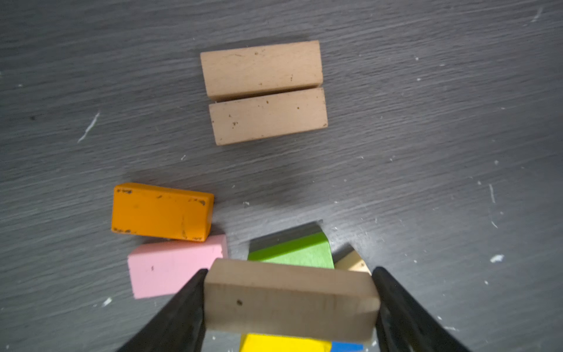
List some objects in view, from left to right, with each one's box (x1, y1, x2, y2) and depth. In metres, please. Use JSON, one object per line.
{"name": "orange block", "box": [111, 183, 214, 242], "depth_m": 0.124}
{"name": "pink block", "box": [128, 235, 228, 299], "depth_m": 0.129}
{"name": "green block", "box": [248, 231, 334, 268], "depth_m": 0.138}

